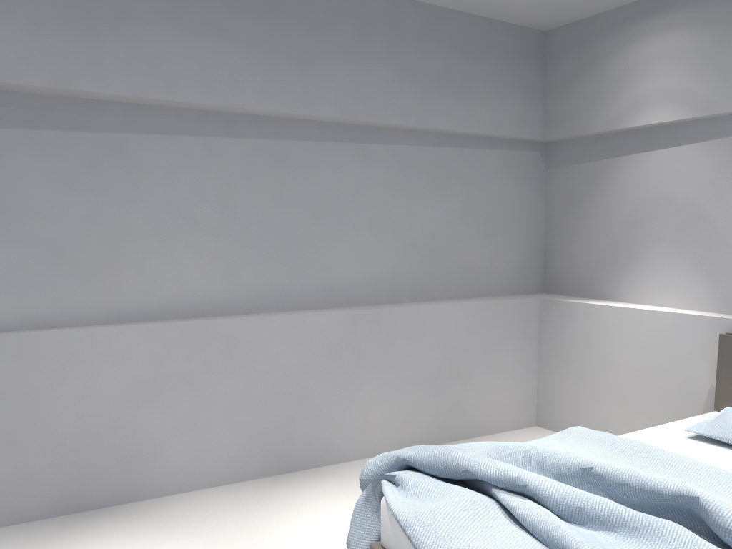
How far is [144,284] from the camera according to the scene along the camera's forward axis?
127 inches

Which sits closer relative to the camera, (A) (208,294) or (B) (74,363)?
(B) (74,363)

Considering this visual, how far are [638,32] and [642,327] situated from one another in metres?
1.78

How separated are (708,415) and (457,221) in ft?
6.10

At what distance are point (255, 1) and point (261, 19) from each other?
9 centimetres

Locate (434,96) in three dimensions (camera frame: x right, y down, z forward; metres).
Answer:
(0.43, -1.11, 3.95)

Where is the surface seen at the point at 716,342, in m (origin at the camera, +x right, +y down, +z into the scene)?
(1.90, 0.37, 3.43)

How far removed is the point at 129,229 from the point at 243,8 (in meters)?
1.27

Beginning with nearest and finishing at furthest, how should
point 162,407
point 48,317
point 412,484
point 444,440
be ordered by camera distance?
point 412,484
point 48,317
point 162,407
point 444,440

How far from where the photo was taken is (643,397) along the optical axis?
3783 millimetres

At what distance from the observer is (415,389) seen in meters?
3.94

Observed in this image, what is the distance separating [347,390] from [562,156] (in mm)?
2270

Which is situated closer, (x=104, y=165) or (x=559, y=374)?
(x=104, y=165)

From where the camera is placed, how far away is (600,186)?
4222 mm

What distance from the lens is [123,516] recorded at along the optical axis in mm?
3039

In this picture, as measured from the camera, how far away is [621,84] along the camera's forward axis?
3945 millimetres

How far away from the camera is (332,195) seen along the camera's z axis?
3.75 meters

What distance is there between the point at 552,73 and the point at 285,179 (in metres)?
2.11

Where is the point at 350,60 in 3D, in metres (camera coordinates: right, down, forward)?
(-0.09, -1.22, 3.61)

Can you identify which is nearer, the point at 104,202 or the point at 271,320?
the point at 104,202

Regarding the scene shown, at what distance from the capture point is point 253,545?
109 inches

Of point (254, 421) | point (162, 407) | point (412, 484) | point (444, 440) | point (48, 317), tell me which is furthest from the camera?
point (444, 440)

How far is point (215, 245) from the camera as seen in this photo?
11.2 feet
